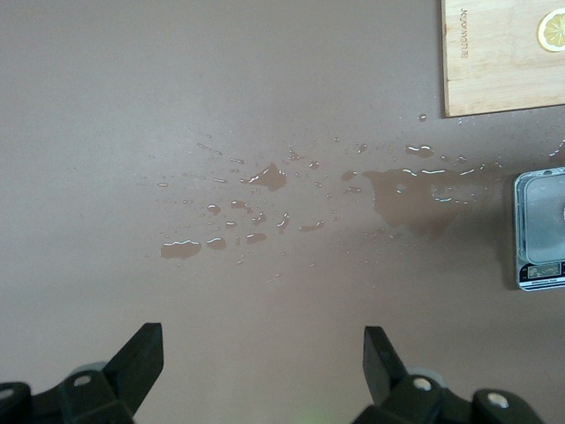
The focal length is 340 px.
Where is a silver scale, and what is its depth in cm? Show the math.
Pixel: (538, 189)
Edge pixels: (539, 170), (539, 289)
Size in the image = 289 − 170 = 119 px
Physical size ≈ 20.2 cm
Distance from the camera = focal length × physical size ÷ size in the image = 340 × 20.2 ÷ 119 = 57.7 cm
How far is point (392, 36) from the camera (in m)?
0.530
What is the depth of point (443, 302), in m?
0.607
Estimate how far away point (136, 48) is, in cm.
54.0
